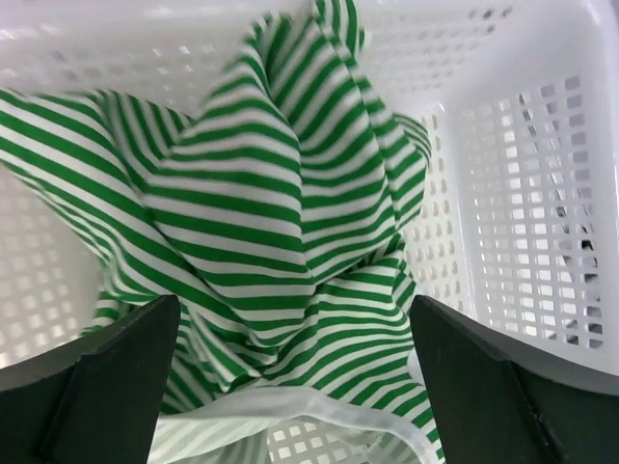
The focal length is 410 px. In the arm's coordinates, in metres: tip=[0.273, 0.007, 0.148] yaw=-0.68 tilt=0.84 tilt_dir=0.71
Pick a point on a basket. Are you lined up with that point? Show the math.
Basket: pixel (515, 239)
Going straight down, the gripper lands at: (287, 299)
Error right in the picture ≈ 0.182 m
Error up in the picture ≈ 0.021 m
Picture right, in the arm's axes = (cos(yaw), sin(yaw)) = (cos(-0.68), sin(-0.68)) = (0.778, -0.629)
Picture up, in the arm's axes = (-sin(yaw), cos(yaw)) = (0.629, 0.778)
Move = error right × picture right + error up × picture up = 0.182 × (0.778, -0.629) + 0.021 × (0.629, 0.778) = (0.155, -0.098) m
Goal = tip + move = (0.273, 0.007) + (0.155, -0.098) = (0.428, -0.091) m
Length of the move = √(0.155² + (-0.098)²) = 0.183 m
Lined up (within 0.02 m)? 0.183 ≥ 0.02, so no
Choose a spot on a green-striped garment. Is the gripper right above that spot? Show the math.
Green-striped garment: pixel (261, 208)
Going straight down, the gripper lands at: (287, 299)
Error right in the picture ≈ -0.011 m
Error up in the picture ≈ 0.036 m
Picture right, in the arm's axes = (cos(yaw), sin(yaw)) = (cos(-0.68), sin(-0.68)) = (0.778, -0.629)
Picture up, in the arm's axes = (-sin(yaw), cos(yaw)) = (0.629, 0.778)
Move = error right × picture right + error up × picture up = -0.011 × (0.778, -0.629) + 0.036 × (0.629, 0.778) = (0.014, 0.035) m
Goal = tip + move = (0.273, 0.007) + (0.014, 0.035) = (0.287, 0.042) m
Length of the move = √(0.014² + 0.035²) = 0.038 m
Lined up (within 0.02 m)? 0.038 ≥ 0.02, so no
